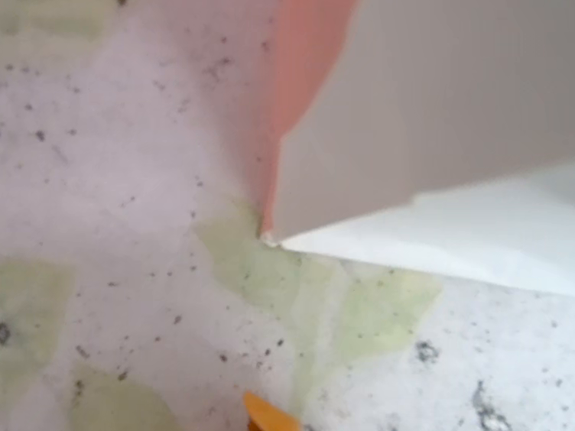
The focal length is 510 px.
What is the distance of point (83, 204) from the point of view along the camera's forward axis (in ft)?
0.306

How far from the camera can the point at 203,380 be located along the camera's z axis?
9.7cm

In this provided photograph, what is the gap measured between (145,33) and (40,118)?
0.025 m

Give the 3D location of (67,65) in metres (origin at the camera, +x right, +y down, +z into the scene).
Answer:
(-0.041, -0.025, 0.094)

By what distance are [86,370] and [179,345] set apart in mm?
18

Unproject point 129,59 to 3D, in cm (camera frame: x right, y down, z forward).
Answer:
(-3.0, -2.7, 9.8)

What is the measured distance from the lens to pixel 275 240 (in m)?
0.100

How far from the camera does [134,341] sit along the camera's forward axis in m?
0.094

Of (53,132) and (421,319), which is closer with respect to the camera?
(53,132)

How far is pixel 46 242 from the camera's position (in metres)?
0.090

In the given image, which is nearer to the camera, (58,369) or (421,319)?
(58,369)

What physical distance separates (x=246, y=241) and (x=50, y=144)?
1.59 inches

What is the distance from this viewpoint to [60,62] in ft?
0.308

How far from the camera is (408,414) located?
11.1 cm

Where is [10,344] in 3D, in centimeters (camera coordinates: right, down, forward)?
(-5.1, 2.2, 8.7)

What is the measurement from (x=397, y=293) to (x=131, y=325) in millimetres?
56

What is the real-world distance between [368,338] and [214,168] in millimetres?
46

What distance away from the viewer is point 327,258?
0.353ft

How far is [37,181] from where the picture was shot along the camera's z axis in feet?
0.298

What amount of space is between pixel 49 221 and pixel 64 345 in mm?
22
